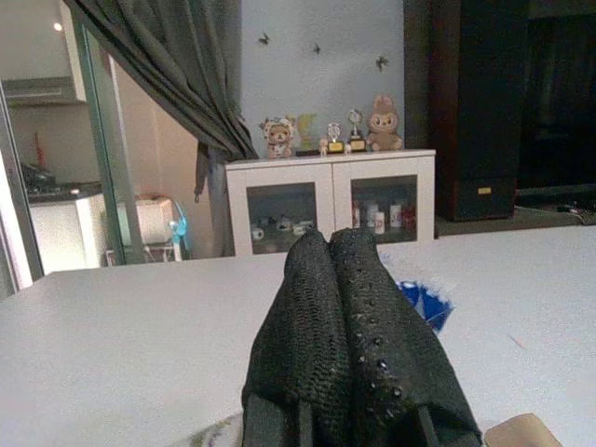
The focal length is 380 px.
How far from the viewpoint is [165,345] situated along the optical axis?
427 mm

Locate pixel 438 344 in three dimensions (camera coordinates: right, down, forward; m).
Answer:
(0.023, 0.021, 0.064)

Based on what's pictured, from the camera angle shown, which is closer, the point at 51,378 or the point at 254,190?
the point at 51,378

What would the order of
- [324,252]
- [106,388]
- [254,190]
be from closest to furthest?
[324,252] < [106,388] < [254,190]

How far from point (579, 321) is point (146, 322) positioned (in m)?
0.515

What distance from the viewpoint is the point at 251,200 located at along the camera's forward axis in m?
1.157

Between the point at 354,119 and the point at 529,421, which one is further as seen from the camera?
the point at 354,119

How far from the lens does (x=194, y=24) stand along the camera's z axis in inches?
46.70

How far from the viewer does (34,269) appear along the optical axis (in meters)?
1.179

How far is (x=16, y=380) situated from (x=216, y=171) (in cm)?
99.1

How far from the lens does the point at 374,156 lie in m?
1.176

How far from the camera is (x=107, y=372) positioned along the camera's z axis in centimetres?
38.4

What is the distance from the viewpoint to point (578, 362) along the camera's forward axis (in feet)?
1.129

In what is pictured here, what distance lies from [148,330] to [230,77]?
1.021m

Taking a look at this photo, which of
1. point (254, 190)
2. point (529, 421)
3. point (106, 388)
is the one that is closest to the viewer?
point (529, 421)

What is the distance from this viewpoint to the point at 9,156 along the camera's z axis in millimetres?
1119

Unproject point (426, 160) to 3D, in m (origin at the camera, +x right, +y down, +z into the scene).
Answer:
(0.400, -0.201, 1.202)

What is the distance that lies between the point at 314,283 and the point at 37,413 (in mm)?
384

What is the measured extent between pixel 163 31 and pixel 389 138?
841 millimetres

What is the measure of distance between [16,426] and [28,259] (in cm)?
105.3

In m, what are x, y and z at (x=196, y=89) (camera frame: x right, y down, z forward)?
(-0.346, -0.441, 1.237)

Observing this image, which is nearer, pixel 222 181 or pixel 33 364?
pixel 33 364

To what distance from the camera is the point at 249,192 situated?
3.738ft
